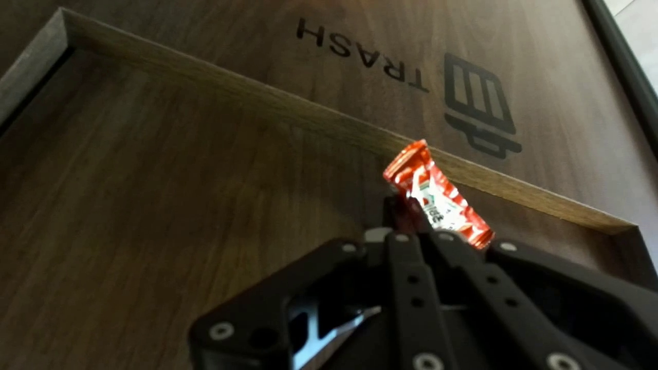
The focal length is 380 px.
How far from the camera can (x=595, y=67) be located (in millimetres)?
351

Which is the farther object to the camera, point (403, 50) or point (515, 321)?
point (403, 50)

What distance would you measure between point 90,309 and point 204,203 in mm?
50

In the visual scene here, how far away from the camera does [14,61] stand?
0.131m

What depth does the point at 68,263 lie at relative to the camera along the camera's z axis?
0.381ft

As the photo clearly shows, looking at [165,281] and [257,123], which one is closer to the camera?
[165,281]

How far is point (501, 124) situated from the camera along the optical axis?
24.0 cm

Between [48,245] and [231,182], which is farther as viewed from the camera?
[231,182]

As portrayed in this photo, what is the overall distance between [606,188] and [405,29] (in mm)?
174

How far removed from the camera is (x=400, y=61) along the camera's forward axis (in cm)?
22.6

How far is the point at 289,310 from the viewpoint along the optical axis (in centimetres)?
9.4

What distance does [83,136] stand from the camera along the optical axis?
139 millimetres

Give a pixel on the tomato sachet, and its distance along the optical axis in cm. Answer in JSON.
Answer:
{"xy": [444, 203], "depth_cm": 15.6}

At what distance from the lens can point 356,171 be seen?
190 millimetres

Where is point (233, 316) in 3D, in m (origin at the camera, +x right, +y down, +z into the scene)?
(-0.023, 0.031, 0.090)

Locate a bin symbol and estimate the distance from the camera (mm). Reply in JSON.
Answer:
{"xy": [480, 97], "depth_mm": 244}

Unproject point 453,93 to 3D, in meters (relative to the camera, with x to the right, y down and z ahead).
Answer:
(0.076, -0.058, 0.233)

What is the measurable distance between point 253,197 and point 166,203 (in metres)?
0.033

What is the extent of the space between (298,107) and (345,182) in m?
0.043
